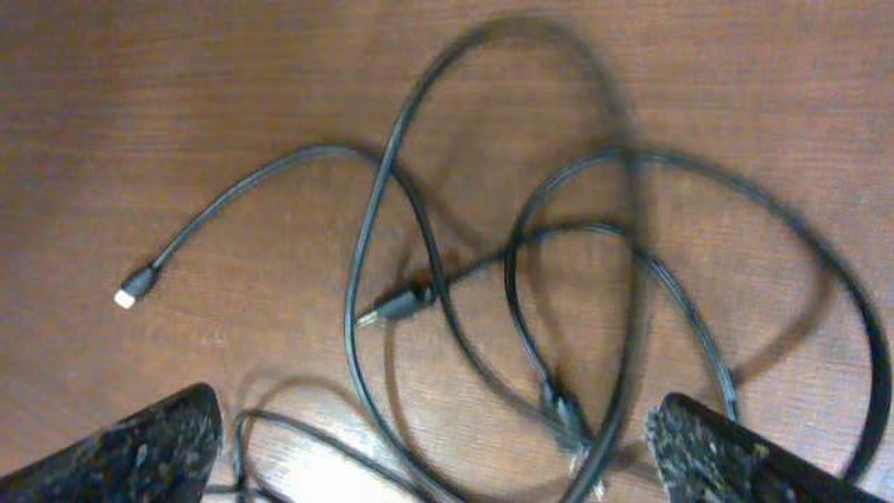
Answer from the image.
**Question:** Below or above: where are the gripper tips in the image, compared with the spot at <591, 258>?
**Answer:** below

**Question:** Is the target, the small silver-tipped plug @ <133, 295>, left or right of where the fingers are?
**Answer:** left

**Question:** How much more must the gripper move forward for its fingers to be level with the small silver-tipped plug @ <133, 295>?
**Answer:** 113 mm

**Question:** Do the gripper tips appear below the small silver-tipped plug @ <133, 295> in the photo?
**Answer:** yes

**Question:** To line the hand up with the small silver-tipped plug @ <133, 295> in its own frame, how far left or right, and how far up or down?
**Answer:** left 150 mm, then down 41 mm

